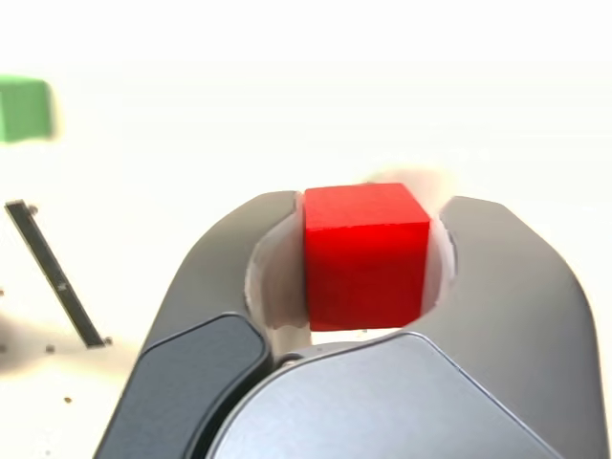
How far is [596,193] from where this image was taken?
253mm

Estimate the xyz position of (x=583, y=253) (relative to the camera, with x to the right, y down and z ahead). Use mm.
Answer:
(206, 18, 271)

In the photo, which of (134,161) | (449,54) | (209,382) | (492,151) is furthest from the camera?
(134,161)

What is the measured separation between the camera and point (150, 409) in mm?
60

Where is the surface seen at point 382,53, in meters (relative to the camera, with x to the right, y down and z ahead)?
(0.050, -0.110, 0.230)

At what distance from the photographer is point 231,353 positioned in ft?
0.22

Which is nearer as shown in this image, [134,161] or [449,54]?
[449,54]

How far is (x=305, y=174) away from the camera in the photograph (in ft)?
0.87

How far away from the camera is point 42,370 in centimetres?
37.0

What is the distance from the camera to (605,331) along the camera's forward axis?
0.971 ft

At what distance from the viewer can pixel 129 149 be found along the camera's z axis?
26.9 cm

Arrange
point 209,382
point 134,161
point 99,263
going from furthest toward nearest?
point 99,263, point 134,161, point 209,382

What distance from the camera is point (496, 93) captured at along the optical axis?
23.4 centimetres

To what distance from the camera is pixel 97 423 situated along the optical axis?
1.300ft

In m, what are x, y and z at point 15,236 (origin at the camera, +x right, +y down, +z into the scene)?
(-0.240, 0.006, 0.309)

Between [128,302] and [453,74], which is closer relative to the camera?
[453,74]

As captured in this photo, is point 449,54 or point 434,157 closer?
point 449,54

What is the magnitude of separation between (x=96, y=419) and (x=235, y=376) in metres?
0.43

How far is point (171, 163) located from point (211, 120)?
4.5 cm

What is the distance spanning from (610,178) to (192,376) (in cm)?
29.7

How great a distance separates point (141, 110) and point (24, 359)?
0.29m

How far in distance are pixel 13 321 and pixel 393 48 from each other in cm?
40.1
